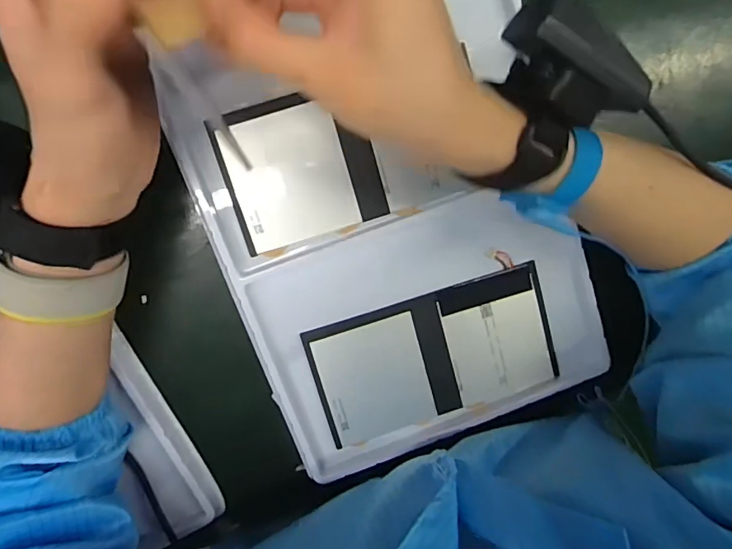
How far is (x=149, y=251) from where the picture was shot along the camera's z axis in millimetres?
346

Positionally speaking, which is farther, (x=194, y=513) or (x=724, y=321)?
(x=194, y=513)

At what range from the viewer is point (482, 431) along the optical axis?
0.374 metres

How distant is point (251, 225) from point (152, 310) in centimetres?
9.6

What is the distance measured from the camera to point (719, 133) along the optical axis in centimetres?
38.6

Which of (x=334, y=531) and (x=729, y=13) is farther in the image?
(x=729, y=13)

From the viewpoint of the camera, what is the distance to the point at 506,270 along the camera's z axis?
1.190 feet

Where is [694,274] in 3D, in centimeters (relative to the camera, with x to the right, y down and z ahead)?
(20.1, 0.0, 30.8)

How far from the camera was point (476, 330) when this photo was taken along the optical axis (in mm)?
367

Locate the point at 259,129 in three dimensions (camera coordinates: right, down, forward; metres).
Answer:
(-0.068, -0.092, 0.319)

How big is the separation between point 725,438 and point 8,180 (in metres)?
0.366

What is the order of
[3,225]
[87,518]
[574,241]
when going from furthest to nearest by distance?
[574,241]
[87,518]
[3,225]

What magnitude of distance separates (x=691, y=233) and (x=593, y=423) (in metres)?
0.138

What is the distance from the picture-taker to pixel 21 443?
272 mm

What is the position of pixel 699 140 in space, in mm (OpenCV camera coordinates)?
(253, -101, 381)

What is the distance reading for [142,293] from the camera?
348 millimetres

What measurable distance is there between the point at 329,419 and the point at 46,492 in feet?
0.568

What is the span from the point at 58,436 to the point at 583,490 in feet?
0.955

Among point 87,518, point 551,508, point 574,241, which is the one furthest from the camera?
point 574,241

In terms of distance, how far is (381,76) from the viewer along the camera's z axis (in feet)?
0.657

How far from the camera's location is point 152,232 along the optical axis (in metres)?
0.344

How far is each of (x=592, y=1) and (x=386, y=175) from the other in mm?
199

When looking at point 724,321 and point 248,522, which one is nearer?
point 724,321
